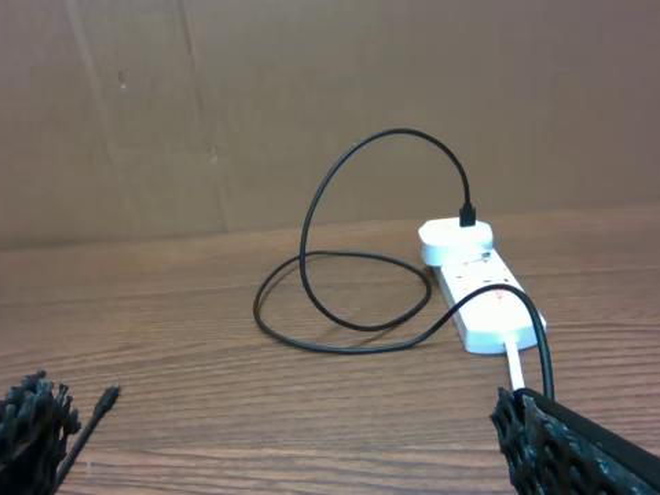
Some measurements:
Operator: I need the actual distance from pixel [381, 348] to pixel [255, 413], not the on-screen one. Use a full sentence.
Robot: The actual distance between pixel [381, 348] and pixel [255, 413] is close to 12.0 centimetres.
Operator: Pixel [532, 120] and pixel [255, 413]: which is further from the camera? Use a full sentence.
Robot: When pixel [532, 120] and pixel [255, 413] are compared by camera distance, the farther is pixel [532, 120].
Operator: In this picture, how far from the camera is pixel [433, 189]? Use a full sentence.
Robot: Pixel [433, 189] appears at a camera distance of 61.8 centimetres.
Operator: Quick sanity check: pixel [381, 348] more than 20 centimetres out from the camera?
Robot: yes
